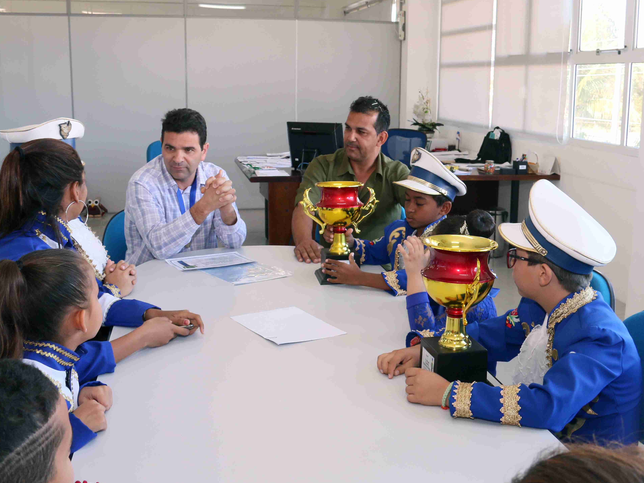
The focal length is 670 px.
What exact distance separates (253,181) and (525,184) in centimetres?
222

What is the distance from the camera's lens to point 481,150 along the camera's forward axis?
5880 mm

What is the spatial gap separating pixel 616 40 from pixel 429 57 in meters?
3.22

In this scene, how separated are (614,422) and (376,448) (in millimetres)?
584

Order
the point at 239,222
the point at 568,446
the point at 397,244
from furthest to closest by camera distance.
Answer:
the point at 239,222, the point at 397,244, the point at 568,446

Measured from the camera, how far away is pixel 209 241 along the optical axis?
306 centimetres

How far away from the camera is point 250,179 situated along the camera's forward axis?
16.1ft

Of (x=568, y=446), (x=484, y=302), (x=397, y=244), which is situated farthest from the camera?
(x=397, y=244)

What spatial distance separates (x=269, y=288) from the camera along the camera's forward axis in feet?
7.61

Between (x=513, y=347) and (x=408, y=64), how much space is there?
614 centimetres

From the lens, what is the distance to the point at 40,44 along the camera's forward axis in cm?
720

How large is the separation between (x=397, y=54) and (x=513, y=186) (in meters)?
3.03

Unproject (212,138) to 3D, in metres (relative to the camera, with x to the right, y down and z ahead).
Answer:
(-1.22, -1.15, 7.55)

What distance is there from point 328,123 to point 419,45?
302 centimetres

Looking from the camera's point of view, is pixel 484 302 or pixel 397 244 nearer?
pixel 484 302

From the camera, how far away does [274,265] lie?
8.67 feet

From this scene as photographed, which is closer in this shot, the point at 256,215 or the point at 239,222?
the point at 239,222

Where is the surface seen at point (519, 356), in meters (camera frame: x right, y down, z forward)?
(0.49, 0.29, 1.64)

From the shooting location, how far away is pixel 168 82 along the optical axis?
292 inches

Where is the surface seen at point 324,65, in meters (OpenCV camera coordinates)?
(0.04, -1.99, 7.60)

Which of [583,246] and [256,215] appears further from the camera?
[256,215]

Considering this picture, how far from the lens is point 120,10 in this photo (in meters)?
7.26

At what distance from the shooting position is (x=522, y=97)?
5.53 m
